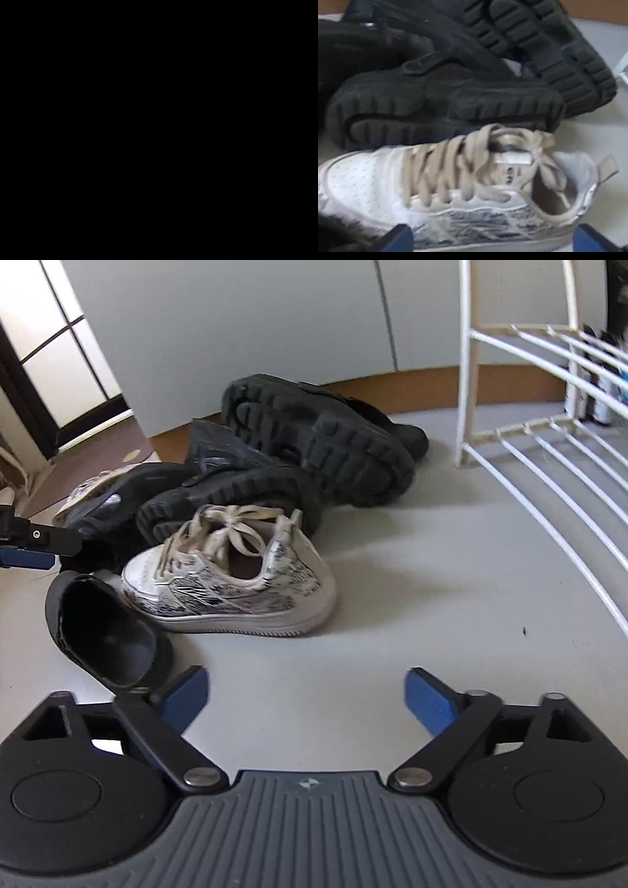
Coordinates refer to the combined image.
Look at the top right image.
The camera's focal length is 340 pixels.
Q1. Compare the depth of the surface at (x=389, y=181) and the surface at (x=449, y=16); which is closer to the camera? Reply in plain English.
A1. That would be the surface at (x=389, y=181).

Q2. how far away is the surface at (x=435, y=112) from the camera in this shot
Reply in plain English.
A2. I'd estimate 33.9 centimetres.

Q3. I need the actual distance from the surface at (x=386, y=181) to the surface at (x=514, y=23), not the on-screen one. Reply in plain English.
A3. approx 22.3 centimetres

Q4. Tell me how far into the scene the surface at (x=487, y=250) sits, measured from the camera. Reply in plain English.
A4. Somewhere near 32.9 centimetres.

Q5. Which is further off, the surface at (x=514, y=23) or the surface at (x=505, y=131)? Reply in plain English.
A5. the surface at (x=514, y=23)

